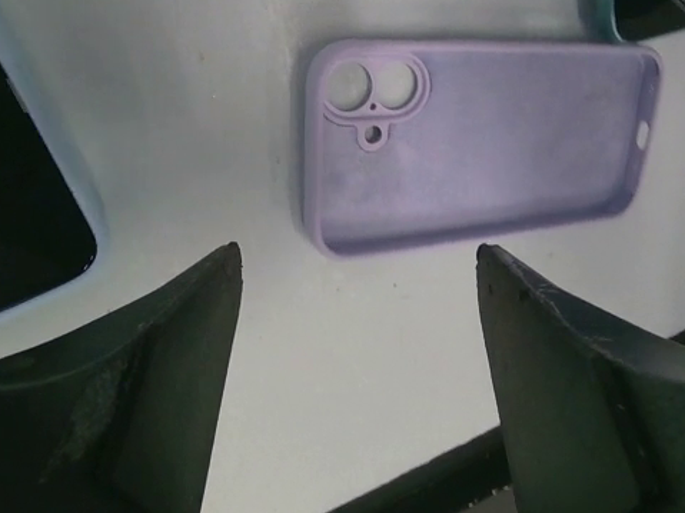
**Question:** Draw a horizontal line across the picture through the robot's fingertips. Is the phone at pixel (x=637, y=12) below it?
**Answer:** No

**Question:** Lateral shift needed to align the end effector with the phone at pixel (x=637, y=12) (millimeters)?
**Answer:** Right 108 mm

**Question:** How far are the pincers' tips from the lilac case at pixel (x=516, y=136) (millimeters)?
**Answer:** 106 mm

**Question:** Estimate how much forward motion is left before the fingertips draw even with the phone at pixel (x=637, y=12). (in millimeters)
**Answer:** 109 mm

